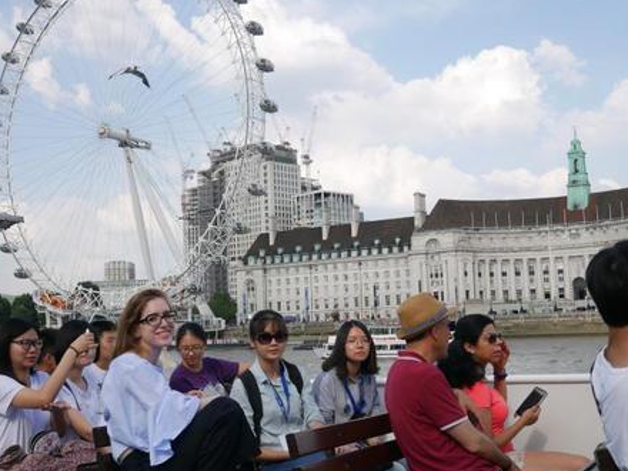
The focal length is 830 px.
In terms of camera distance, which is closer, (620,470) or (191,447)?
(620,470)

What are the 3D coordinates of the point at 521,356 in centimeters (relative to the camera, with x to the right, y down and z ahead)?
(1431, 834, 5726)

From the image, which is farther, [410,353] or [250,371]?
[250,371]

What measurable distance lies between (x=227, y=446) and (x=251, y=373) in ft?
5.17

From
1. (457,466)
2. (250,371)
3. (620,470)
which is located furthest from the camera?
(250,371)

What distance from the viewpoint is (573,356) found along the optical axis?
54.1 metres

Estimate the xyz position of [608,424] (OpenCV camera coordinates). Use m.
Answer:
(0.84, 0.54, 2.38)

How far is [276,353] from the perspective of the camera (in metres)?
5.22

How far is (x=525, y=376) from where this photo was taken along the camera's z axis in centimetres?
558

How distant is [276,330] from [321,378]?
68cm

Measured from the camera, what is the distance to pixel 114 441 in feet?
13.0

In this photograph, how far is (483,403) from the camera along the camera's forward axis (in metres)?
4.90

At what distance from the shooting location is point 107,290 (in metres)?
52.3

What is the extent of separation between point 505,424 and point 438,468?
195 cm

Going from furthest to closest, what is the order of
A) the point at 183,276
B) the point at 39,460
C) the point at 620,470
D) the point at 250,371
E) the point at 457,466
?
the point at 183,276 → the point at 250,371 → the point at 39,460 → the point at 457,466 → the point at 620,470

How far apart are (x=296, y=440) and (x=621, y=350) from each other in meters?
1.55

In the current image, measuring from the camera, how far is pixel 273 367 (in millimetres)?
5316

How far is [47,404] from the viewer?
14.5 feet

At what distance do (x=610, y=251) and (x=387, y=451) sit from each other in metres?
1.93

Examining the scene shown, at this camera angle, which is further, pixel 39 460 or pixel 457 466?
pixel 39 460

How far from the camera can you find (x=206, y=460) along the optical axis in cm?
369

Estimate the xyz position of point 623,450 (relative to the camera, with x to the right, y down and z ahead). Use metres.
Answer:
(0.87, 0.61, 2.34)

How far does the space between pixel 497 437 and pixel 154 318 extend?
6.53 feet
